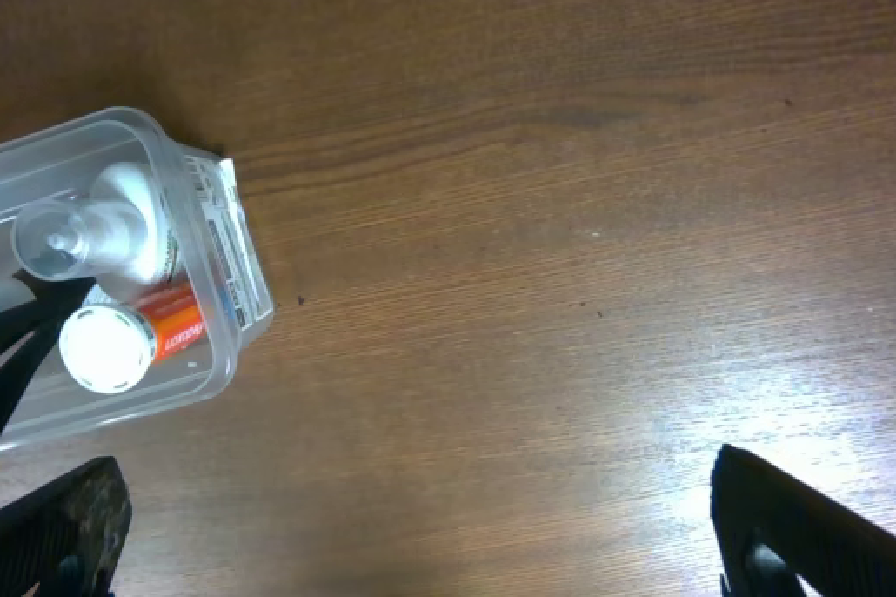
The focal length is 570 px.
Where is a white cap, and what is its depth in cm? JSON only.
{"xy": [106, 342], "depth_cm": 20.8}
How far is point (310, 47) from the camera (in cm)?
32.2
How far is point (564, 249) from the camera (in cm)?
32.2
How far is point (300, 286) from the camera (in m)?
0.343
